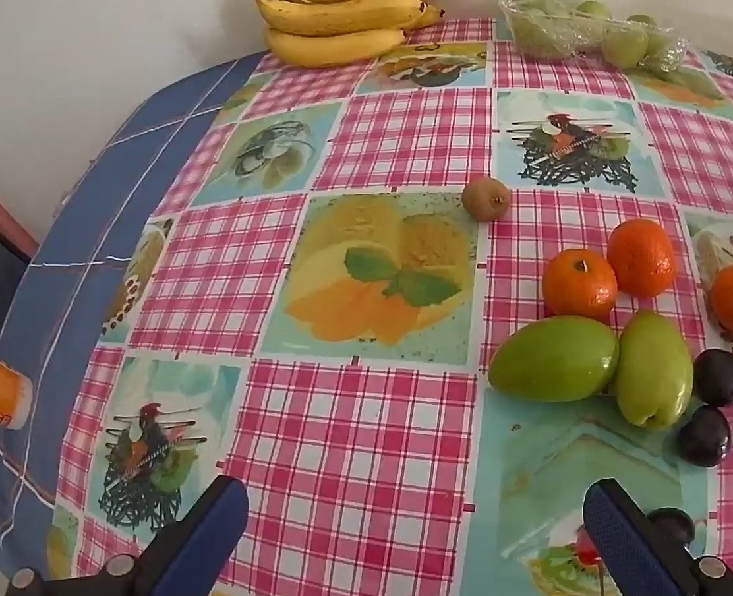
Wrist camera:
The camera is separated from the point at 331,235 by 25 cm.
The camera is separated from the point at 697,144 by 22 cm.
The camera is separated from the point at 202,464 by 19 cm.
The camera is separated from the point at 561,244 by 20 cm.
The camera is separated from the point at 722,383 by 12 cm.
